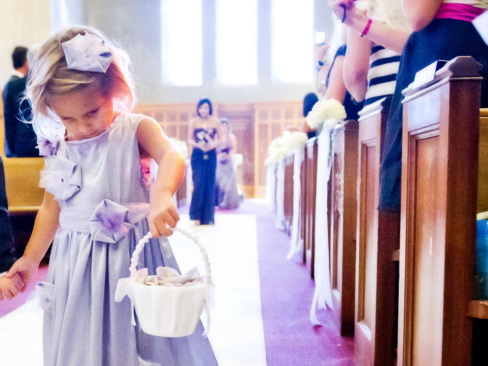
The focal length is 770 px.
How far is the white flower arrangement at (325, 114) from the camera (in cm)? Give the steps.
Endpoints: (306, 120), (343, 106)
Real span: about 22.8 cm
Span in pixels = sqrt((343 - 306)^2 + (120 - 106)^2) = 40 px
Depth = focal length * real span / span in pixels = 770 * 22.8 / 40 = 438.9 cm
